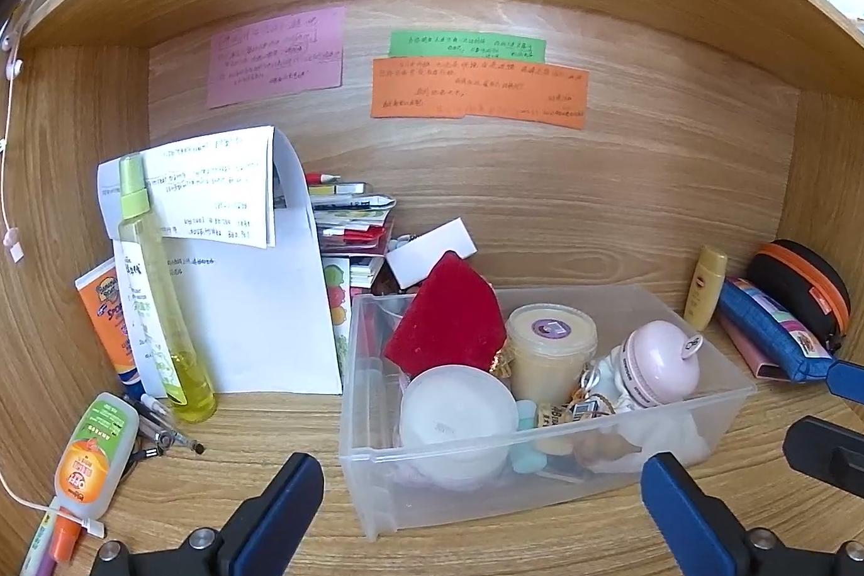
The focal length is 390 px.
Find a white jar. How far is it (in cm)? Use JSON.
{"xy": [455, 415], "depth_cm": 20.1}
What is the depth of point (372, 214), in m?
0.27
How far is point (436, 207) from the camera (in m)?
0.37
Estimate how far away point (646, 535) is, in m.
0.20
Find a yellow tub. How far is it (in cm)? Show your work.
Pixel: (549, 349)
Edges: (512, 360), (595, 352)
Size in the image = sqrt((595 - 512)**2 + (360 - 352)**2) = 83 px
Physical size ~ 5.9 cm
Depth = focal length * physical size / size in the image = 390 * 5.9 / 83 = 27.7 cm
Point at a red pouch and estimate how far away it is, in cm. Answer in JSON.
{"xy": [448, 321], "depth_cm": 24.0}
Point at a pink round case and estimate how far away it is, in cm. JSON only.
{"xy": [659, 359], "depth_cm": 24.1}
